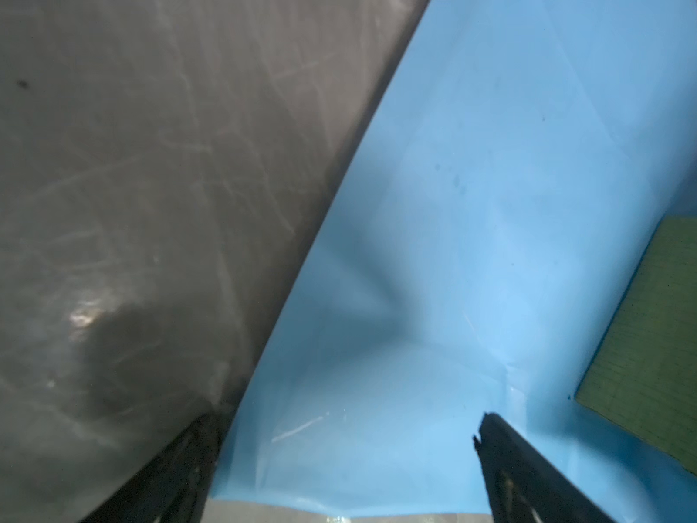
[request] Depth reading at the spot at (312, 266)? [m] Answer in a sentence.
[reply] The distance from the camera to the spot at (312, 266) is 0.101 m.
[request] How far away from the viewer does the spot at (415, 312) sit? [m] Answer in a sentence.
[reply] The camera sees the spot at (415, 312) at a depth of 0.120 m.
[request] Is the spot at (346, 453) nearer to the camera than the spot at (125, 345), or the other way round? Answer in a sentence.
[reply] Of the spot at (125, 345) and the spot at (346, 453), the shallower in depth is the spot at (125, 345).
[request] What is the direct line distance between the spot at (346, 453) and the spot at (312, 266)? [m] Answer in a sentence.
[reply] The distance of the spot at (346, 453) from the spot at (312, 266) is about 0.074 m.
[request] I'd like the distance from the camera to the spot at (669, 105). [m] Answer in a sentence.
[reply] The image puts the spot at (669, 105) at a depth of 0.159 m.
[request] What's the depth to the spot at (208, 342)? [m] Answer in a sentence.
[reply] The spot at (208, 342) appears at a camera distance of 0.093 m.
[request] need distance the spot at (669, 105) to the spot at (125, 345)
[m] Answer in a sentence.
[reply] A string stretched from the spot at (669, 105) to the spot at (125, 345) would measure 0.273 m.
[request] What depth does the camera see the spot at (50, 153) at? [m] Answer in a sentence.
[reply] The camera is separated from the spot at (50, 153) by 0.071 m.
